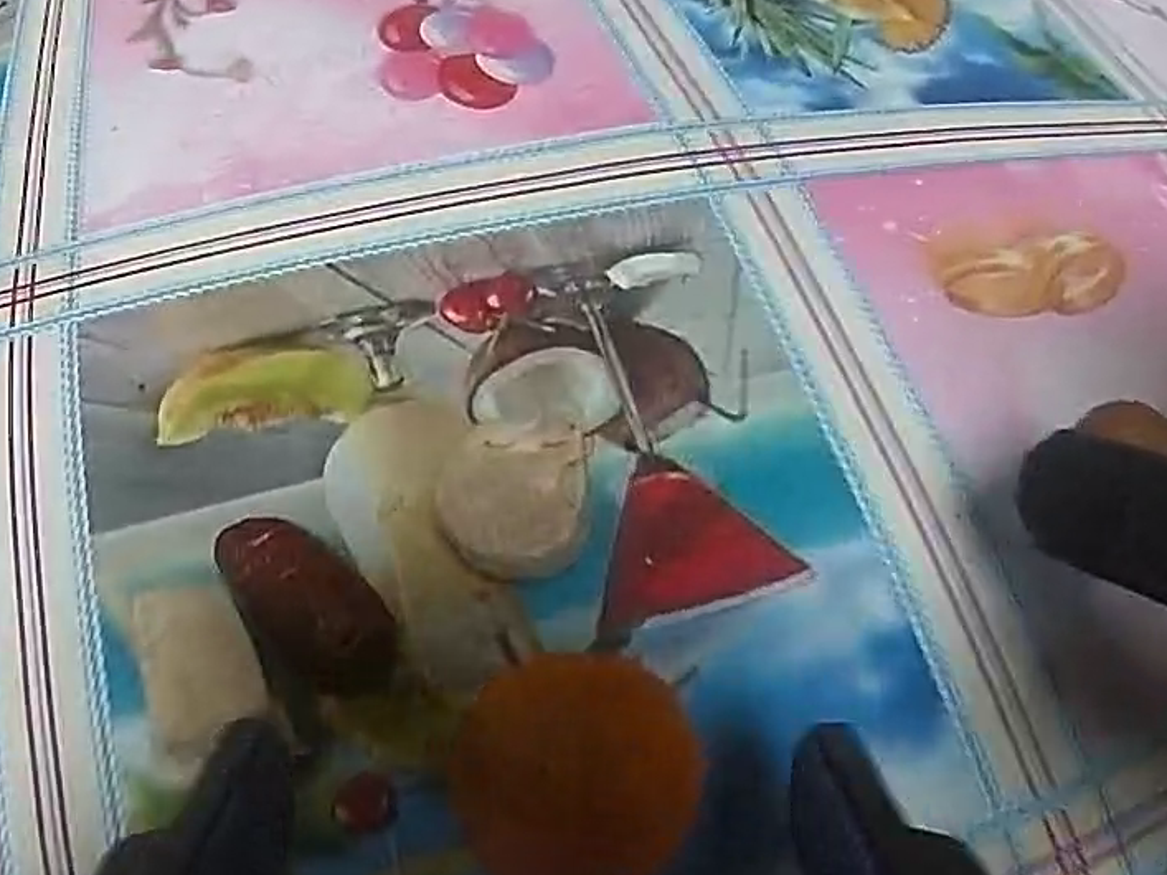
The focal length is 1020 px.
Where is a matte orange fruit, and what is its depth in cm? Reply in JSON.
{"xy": [573, 775], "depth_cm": 11.5}
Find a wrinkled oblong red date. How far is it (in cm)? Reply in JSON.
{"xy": [306, 610], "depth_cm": 14.6}
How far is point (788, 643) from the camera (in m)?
0.15
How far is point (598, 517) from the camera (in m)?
0.16
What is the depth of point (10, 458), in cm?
15.8
